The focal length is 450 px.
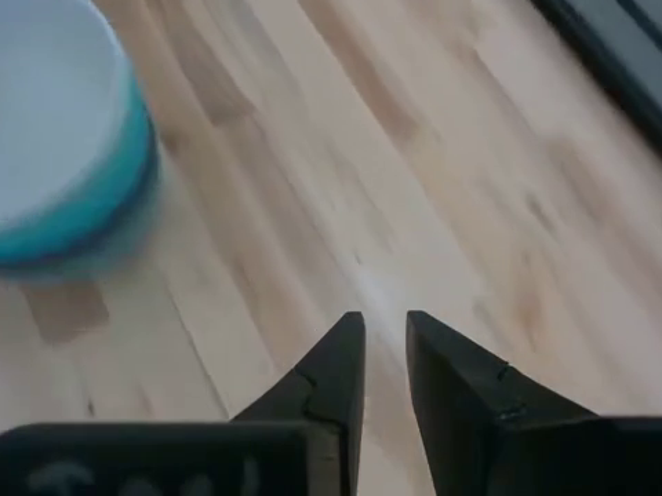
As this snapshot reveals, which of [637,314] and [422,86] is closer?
[637,314]

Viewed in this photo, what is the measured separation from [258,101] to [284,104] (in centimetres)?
2.3

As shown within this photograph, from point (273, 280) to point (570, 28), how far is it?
396mm

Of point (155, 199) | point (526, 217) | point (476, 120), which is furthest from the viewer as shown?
point (476, 120)

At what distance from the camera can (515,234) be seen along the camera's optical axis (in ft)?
1.236

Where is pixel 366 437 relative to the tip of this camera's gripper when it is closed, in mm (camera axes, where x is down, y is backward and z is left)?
(115, -204, -12)

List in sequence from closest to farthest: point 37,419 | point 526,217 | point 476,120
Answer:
point 37,419 → point 526,217 → point 476,120

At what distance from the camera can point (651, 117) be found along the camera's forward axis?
16.37 inches

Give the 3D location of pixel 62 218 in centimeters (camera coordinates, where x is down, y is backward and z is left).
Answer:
(-1.8, -26.6, 15.9)

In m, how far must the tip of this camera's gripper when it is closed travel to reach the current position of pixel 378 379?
0.232

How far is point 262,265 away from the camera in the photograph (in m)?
0.346

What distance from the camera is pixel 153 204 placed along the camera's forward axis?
35.4cm

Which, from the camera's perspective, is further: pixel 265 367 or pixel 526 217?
pixel 526 217

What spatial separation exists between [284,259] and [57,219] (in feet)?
0.504

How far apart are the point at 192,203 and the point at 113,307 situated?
0.097m

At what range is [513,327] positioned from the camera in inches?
13.78

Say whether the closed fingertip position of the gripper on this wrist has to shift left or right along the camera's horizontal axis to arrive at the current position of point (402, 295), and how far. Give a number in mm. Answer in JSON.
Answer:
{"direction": "right", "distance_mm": 43}

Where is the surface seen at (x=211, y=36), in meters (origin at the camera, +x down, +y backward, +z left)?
(-0.194, -0.412, 0.109)

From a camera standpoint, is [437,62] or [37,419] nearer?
[37,419]

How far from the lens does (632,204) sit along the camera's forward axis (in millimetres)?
398

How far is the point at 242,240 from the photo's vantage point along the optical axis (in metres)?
0.351

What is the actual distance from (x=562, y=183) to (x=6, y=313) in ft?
1.499

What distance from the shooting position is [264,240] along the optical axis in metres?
0.353

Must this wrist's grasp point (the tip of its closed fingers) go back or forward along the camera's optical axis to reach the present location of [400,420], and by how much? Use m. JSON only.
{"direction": "forward", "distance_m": 0.210}

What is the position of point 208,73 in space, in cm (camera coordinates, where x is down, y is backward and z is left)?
(-15.5, -39.8, 10.8)

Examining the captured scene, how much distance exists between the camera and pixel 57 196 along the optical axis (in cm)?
24.3

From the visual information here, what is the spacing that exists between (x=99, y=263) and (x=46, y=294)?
4.1 cm
